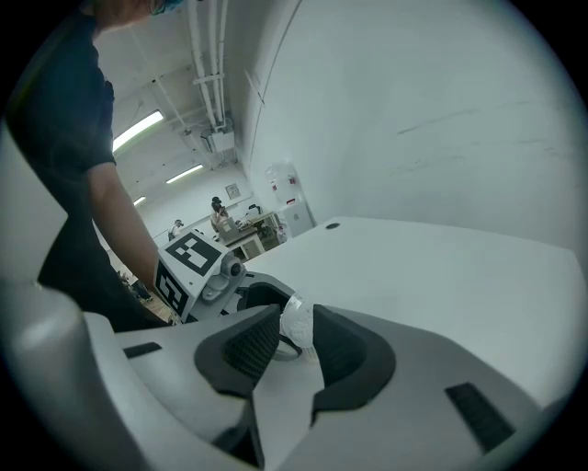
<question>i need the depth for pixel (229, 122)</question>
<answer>2.38 m</answer>
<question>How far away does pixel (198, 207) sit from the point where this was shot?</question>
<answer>4.53 m</answer>
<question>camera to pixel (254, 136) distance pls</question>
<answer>2.06 m</answer>
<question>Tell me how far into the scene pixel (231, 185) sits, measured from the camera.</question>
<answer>4.93 m</answer>
